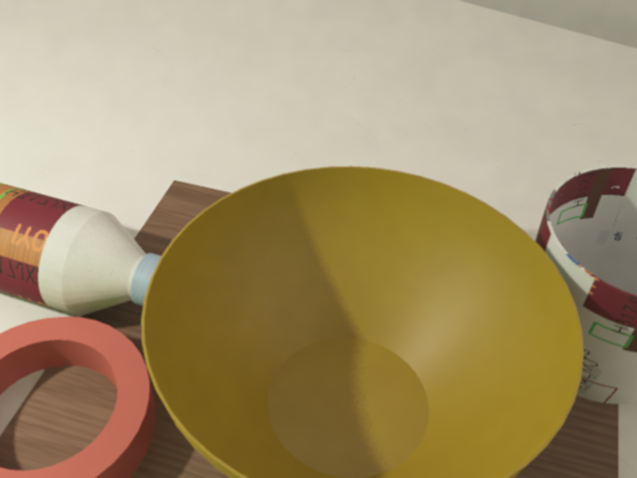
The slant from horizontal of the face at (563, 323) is 78 degrees.
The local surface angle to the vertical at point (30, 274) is 23 degrees.
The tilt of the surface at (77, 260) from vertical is 42 degrees.
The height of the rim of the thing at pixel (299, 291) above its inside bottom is 8.3 centimeters.
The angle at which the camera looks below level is 45 degrees.
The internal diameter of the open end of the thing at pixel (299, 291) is 19.3 centimeters.
